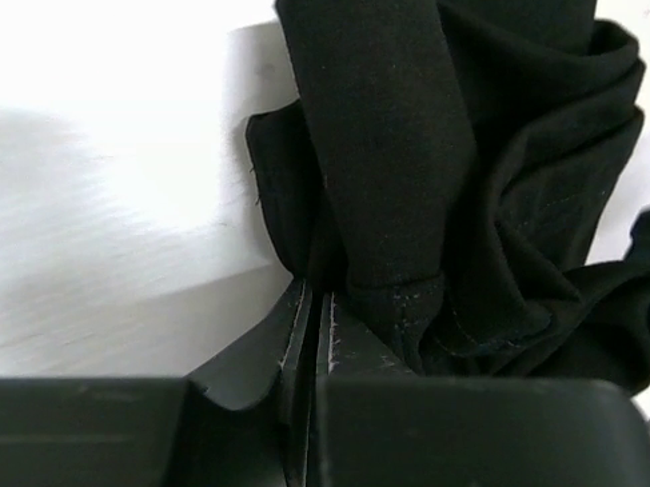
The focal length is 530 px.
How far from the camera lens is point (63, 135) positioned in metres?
0.122

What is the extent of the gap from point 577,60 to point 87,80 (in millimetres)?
148

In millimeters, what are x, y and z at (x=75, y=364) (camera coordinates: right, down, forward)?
(-67, 33, 143)

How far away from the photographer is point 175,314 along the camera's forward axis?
0.501 ft

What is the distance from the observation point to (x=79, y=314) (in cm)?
13.8

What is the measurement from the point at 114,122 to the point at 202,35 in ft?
0.100

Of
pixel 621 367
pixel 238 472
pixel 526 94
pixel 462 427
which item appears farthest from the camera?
pixel 621 367

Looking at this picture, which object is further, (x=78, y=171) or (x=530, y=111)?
(x=530, y=111)

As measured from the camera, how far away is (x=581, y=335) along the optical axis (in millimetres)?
208

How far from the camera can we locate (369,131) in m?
0.123

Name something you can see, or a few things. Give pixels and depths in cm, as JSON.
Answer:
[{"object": "garment", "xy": [457, 175], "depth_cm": 14.2}]

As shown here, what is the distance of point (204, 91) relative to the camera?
13.5cm

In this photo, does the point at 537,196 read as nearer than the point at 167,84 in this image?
No

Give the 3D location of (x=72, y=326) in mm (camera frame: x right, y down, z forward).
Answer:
(-66, 22, 138)

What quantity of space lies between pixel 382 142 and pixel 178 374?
94 millimetres

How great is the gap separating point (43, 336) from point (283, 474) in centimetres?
8.4

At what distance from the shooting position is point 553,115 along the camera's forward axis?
170 millimetres

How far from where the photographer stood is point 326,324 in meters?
0.108
